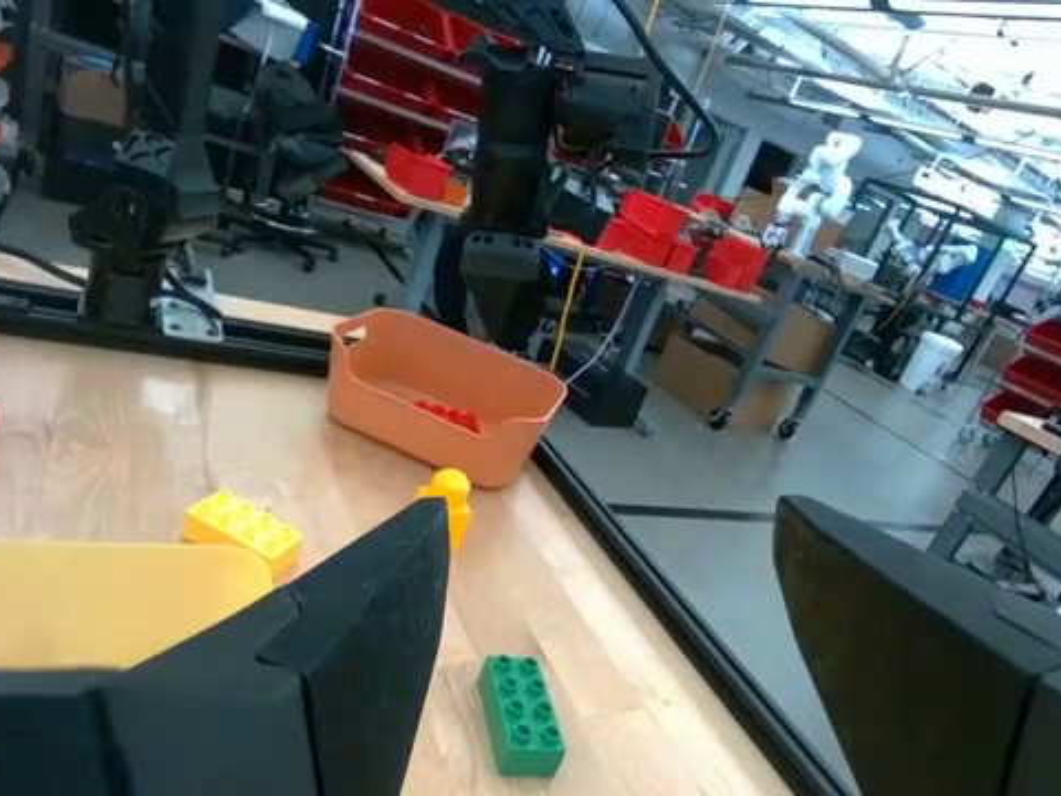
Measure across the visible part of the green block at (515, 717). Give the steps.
True span ≈ 3.3 cm
Edges: (488, 725), (550, 709)
Span in the image = √((550 - 488)² + (725 - 709)²) = 64 px
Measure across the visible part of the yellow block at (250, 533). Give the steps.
True span ≈ 6.8 cm
Edges: (190, 508), (298, 554)
Span in the image = √((298 - 190)² + (554 - 508)²) = 117 px
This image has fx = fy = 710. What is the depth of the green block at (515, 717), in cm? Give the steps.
Distance from the camera = focal length × true span / span in the image = 710 × 3.3 / 64 = 36.6 cm
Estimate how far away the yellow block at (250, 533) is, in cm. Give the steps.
Distance from the camera = focal length × true span / span in the image = 710 × 6.8 / 117 = 41.3 cm
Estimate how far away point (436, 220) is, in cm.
270.1
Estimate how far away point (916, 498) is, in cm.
381.0
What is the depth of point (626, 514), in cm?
252.6
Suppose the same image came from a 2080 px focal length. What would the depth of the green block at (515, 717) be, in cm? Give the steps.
Distance from the camera = focal length × true span / span in the image = 2080 × 3.3 / 64 = 107.2 cm
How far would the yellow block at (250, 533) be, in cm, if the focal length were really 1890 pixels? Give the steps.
Distance from the camera = focal length × true span / span in the image = 1890 × 6.8 / 117 = 109.8 cm
